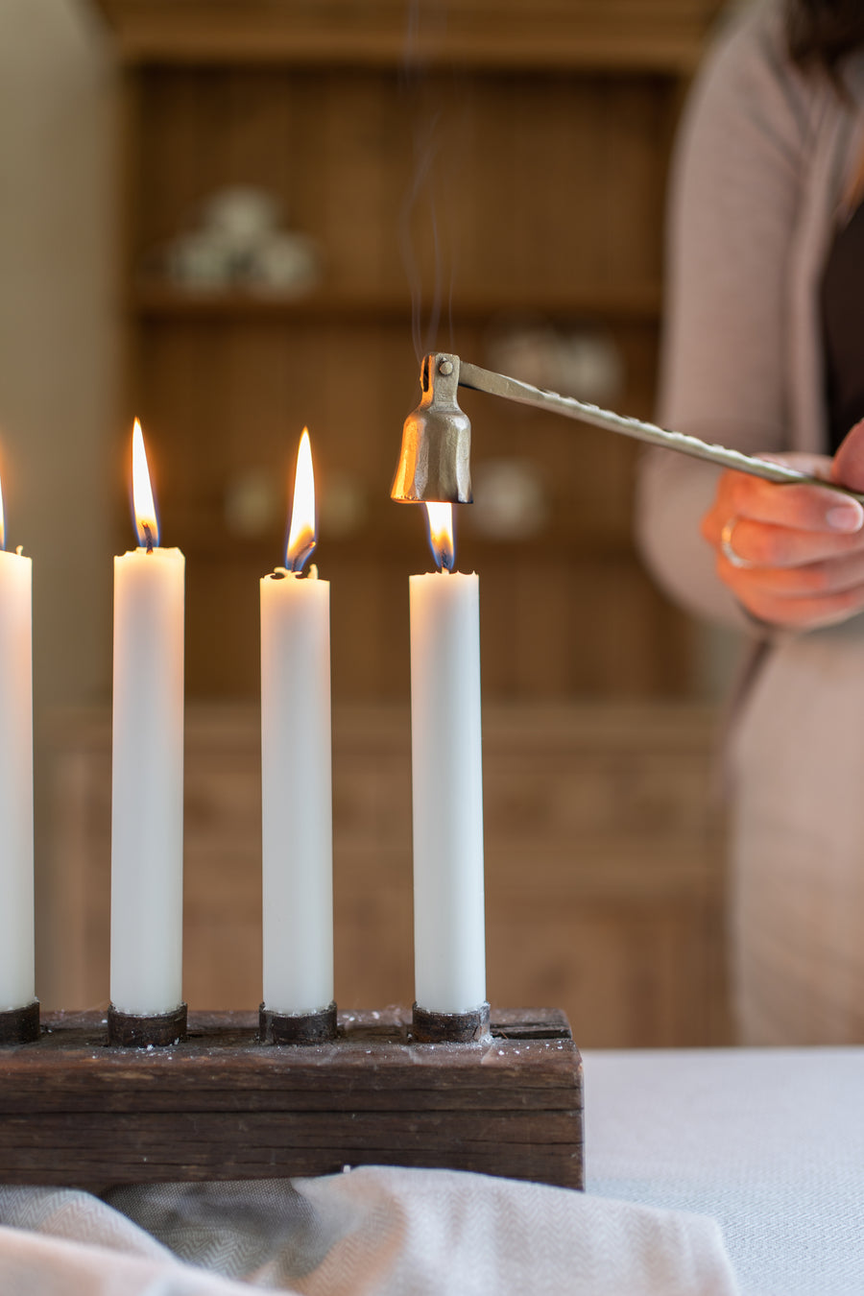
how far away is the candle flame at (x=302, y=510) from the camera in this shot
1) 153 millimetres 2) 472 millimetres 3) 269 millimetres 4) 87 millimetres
2
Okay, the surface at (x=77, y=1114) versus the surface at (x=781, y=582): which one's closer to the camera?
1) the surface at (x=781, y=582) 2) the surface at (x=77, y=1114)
2
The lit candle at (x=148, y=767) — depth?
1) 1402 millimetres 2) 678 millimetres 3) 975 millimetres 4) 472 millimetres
4
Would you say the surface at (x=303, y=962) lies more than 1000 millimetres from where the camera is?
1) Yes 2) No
2
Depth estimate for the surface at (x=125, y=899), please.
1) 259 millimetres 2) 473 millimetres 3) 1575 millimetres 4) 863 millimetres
2
